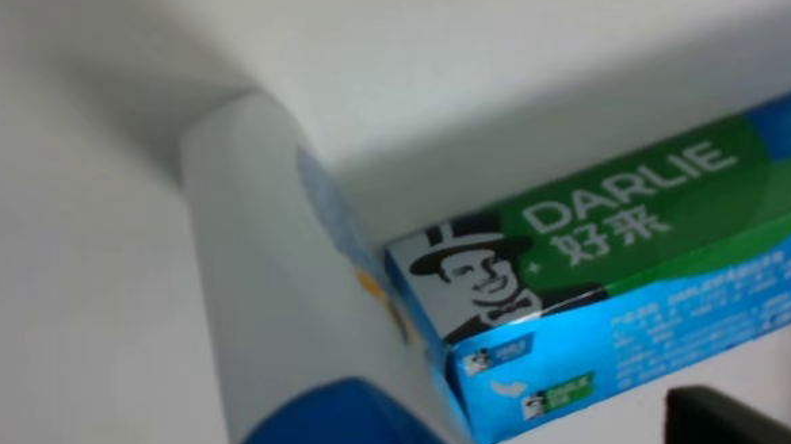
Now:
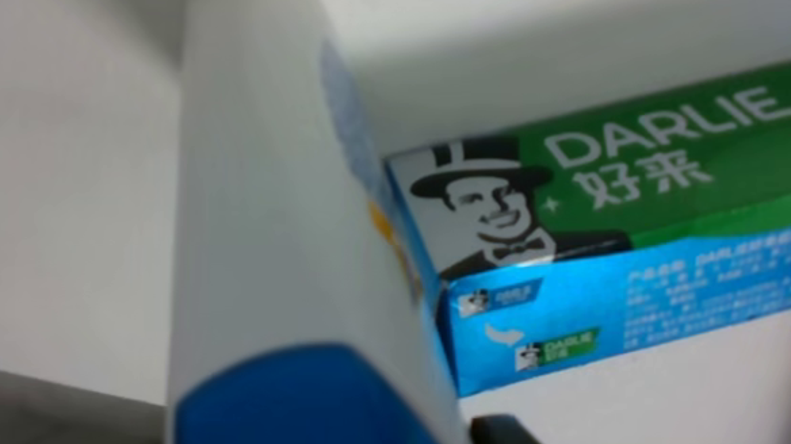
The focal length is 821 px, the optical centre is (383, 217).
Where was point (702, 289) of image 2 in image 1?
[678, 326]
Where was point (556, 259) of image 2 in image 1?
[543, 314]
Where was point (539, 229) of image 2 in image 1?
[526, 290]
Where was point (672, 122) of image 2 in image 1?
[631, 182]
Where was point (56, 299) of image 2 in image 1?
[107, 408]
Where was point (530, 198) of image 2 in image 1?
[515, 264]
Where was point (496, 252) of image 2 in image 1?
[490, 314]
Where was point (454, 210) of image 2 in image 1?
[449, 282]
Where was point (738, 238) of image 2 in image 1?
[702, 277]
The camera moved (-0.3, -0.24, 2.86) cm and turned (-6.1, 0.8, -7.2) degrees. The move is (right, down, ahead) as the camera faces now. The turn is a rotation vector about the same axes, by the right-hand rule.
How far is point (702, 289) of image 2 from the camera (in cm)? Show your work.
Match in image 1: (678, 326)
Lens distortion: small
Without the rotation = (678, 326) rotated by (6.1, -0.8, 7.2) degrees = (652, 273)
Shift in x = 652 − 702 = -50 px
Pixels from centre = 652 − 383 = 269 px
Depth = (focal length × move right − pixels from centre × move ahead) ÷ shift = (821 × (-0.3) − 269 × 2.86) ÷ (-50) = (-246.3 − 769.34) ÷ (-50) = -1015.64 ÷ (-50) = 20.3 cm
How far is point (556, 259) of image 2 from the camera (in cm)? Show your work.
Match in image 1: (543, 314)
Lens distortion: small
Without the rotation = (543, 314) rotated by (6.1, -0.8, 7.2) degrees = (522, 245)
Shift in x = 522 − 556 = -34 px
Pixels from centre = 522 − 383 = 139 px
Depth = (focal length × move right − pixels from centre × move ahead) ÷ shift = (821 × (-0.3) − 139 × 2.86) ÷ (-34) = (-246.3 − 397.54) ÷ (-34) = -643.84 ÷ (-34) = 18.9 cm
